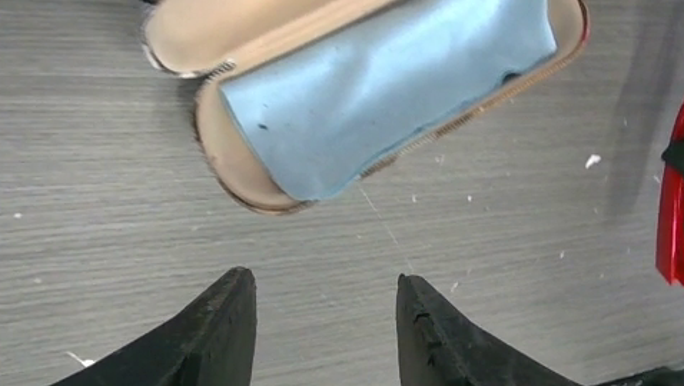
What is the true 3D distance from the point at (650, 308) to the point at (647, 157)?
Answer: Roughly 14.1 cm.
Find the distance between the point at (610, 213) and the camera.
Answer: Roughly 38.1 cm.
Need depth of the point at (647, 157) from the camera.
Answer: Roughly 37.1 cm.
